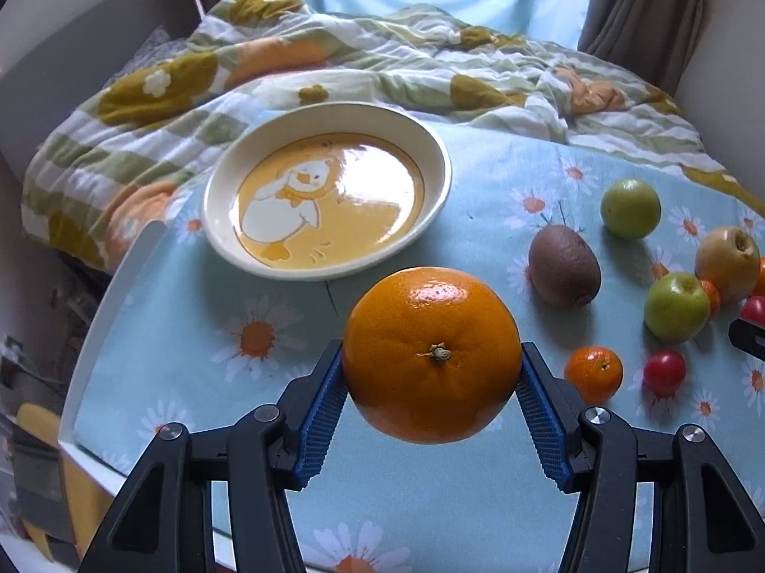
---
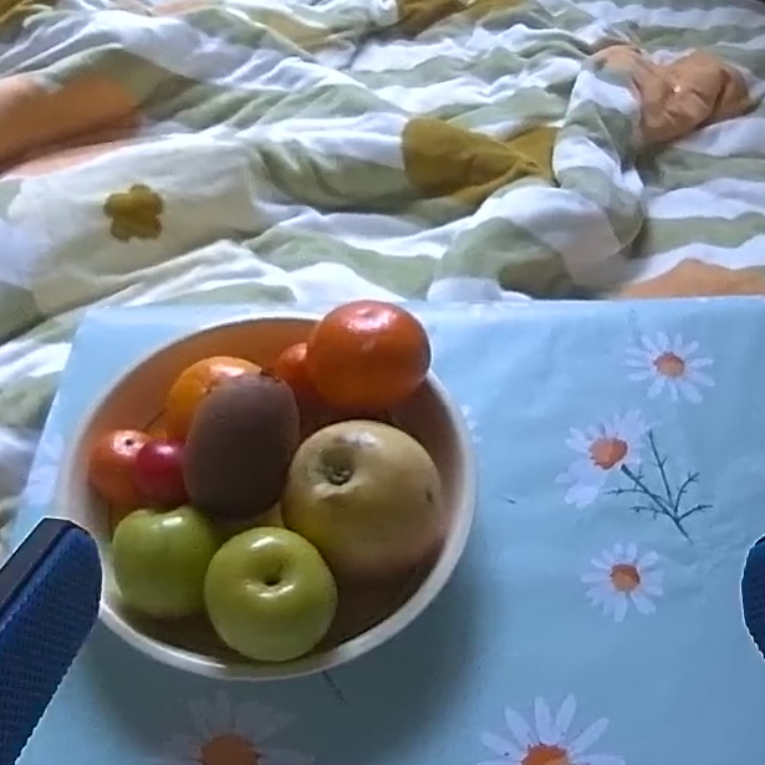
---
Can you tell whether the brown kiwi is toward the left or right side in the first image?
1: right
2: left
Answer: 1
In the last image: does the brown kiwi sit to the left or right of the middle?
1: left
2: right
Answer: 1
